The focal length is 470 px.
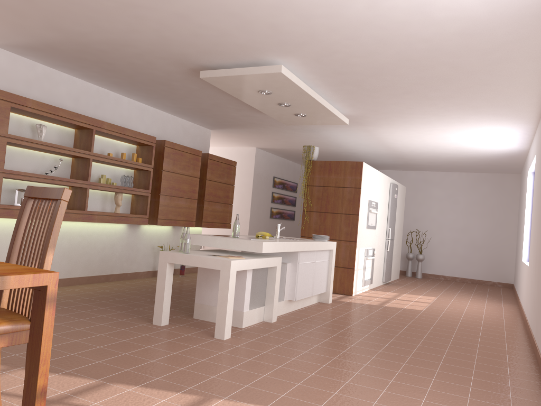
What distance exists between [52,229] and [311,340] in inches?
103

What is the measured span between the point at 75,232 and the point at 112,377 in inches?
133

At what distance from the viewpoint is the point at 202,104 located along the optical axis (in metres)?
6.38

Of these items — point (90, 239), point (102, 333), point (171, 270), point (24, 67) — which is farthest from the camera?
point (90, 239)

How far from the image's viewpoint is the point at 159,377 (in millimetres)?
2810

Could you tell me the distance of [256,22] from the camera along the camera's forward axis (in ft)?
11.8

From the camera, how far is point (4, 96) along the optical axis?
14.5 ft

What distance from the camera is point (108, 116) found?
608cm

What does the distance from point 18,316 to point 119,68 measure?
369cm

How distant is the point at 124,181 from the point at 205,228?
164 inches

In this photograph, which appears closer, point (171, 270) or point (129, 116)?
point (171, 270)

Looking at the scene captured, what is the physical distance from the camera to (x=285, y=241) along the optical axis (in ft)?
15.6

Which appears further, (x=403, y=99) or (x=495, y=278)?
(x=495, y=278)

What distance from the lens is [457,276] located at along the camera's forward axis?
1067 centimetres

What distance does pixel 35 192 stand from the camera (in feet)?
7.25

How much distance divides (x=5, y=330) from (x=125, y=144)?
4697 mm

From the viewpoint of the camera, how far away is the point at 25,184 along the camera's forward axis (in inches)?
197

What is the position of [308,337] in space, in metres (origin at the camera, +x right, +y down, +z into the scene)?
(0.34, 1.19, 4.16)

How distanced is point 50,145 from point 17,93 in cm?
66

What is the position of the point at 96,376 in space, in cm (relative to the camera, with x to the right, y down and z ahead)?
(-101, 101, 274)

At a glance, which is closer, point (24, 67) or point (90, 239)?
point (24, 67)

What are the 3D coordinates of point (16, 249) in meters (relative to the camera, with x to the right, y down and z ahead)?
(-1.19, 0.22, 2.20)

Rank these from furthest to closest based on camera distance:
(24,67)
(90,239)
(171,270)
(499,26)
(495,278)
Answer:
(495,278)
(90,239)
(24,67)
(171,270)
(499,26)
